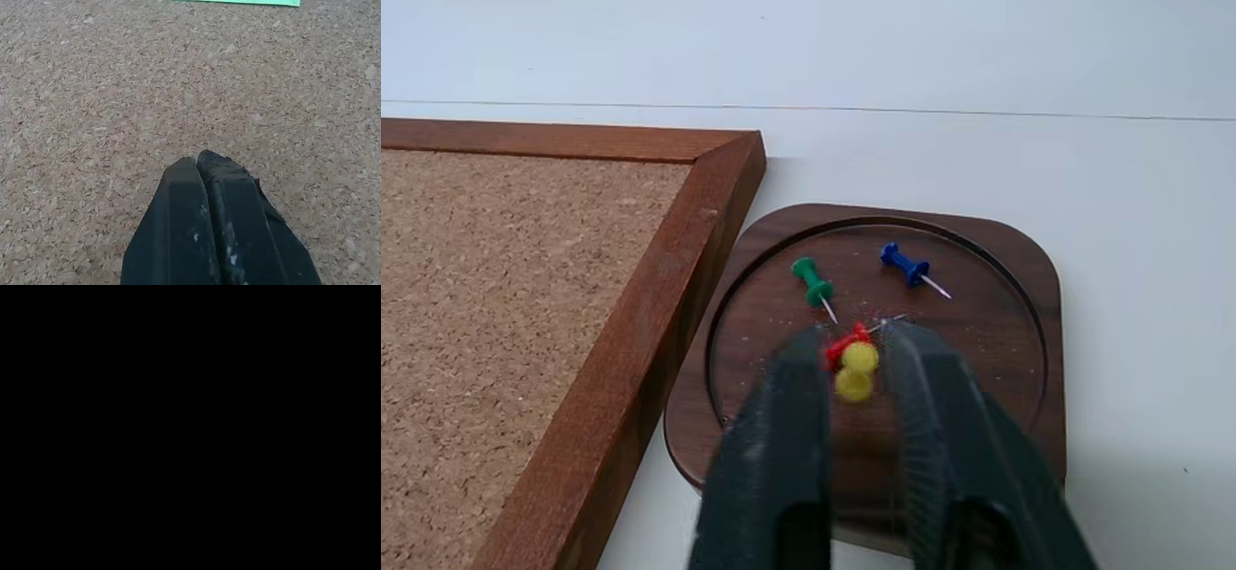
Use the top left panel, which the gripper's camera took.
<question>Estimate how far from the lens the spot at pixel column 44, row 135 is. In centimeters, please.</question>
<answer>12.0 cm.</answer>
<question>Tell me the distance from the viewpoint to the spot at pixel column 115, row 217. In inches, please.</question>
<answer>4.0 in.</answer>
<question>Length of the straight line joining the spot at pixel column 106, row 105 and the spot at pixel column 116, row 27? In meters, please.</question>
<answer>0.044 m.</answer>
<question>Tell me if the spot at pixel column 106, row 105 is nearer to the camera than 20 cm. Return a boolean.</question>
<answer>True</answer>
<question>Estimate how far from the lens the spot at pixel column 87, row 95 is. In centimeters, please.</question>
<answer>13.1 cm.</answer>
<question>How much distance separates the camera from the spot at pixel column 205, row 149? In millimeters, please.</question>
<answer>115 mm.</answer>
